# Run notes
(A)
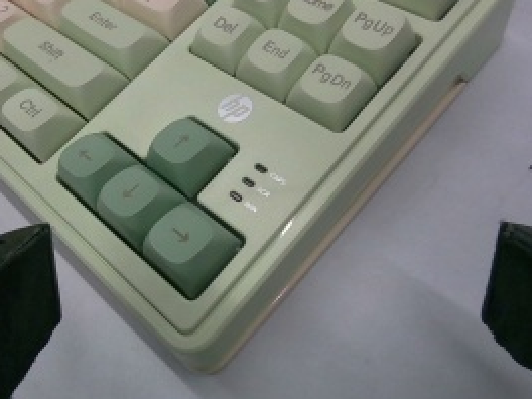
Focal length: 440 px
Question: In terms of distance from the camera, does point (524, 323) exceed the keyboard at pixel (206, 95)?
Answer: No.

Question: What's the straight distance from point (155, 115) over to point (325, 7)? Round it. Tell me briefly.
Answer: The 3D distance between point (155, 115) and point (325, 7) comes to 6 centimeters.

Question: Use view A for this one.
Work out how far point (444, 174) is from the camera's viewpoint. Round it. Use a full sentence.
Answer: The estimated depth of point (444, 174) from the camera is 14 centimeters.

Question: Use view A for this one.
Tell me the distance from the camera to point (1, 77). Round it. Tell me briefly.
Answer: The camera is separated from point (1, 77) by 13 centimeters.

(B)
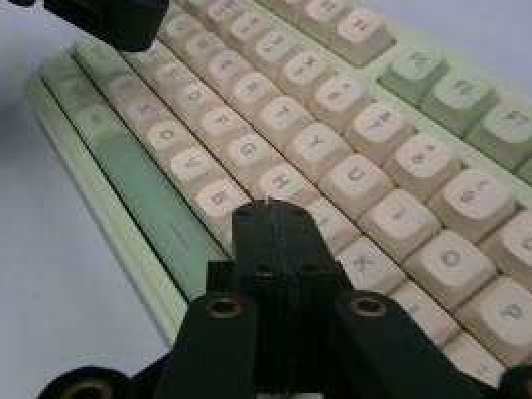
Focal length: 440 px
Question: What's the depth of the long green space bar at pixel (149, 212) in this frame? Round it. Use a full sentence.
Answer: Measured from the camera, the long green space bar at pixel (149, 212) is 15 centimeters away.

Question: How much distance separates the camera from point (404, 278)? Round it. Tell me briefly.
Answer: In camera coordinates, point (404, 278) has a depth of 12 centimeters.

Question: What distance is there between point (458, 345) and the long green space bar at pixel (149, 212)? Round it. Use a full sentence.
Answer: The actual distance between point (458, 345) and the long green space bar at pixel (149, 212) is close to 10 centimeters.

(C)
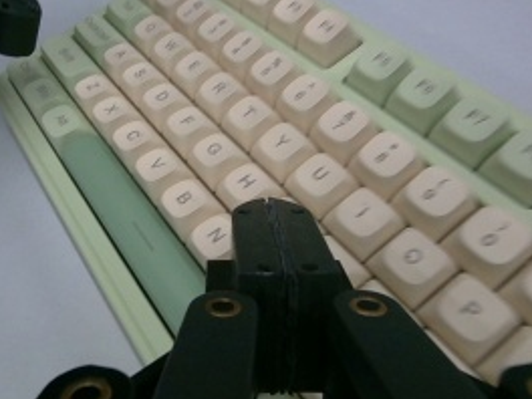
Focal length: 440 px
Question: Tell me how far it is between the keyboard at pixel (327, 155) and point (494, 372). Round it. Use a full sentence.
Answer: Taking depth into account, the keyboard at pixel (327, 155) and point (494, 372) are 7 centimeters apart.

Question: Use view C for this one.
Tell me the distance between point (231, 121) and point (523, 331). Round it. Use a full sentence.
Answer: The actual distance between point (231, 121) and point (523, 331) is close to 11 centimeters.

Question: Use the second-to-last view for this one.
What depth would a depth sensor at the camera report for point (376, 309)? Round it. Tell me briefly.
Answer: The range from the camera to point (376, 309) is 7 centimeters.

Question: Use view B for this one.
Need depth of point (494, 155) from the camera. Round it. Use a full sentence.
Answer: Seen from the camera, point (494, 155) lies at a depth of 14 centimeters.

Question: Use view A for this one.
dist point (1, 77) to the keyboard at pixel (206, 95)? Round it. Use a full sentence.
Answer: The vector from point (1, 77) to the keyboard at pixel (206, 95) has a length of 7 centimeters.

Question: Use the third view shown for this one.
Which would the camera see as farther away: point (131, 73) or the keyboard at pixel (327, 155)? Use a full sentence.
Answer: Of the two, point (131, 73) and the keyboard at pixel (327, 155), the farther is point (131, 73).

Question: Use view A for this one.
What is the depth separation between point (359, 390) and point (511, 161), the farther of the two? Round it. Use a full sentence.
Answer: The front-to-back separation from point (359, 390) back to point (511, 161) is 3 centimeters.

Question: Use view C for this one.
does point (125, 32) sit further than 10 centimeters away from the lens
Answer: Yes.

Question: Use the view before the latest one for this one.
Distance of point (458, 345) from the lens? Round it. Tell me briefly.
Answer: Point (458, 345) has a depth from the camera of 11 centimeters.

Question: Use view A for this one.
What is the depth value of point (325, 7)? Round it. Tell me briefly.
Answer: Point (325, 7) is at a depth of 13 centimeters.

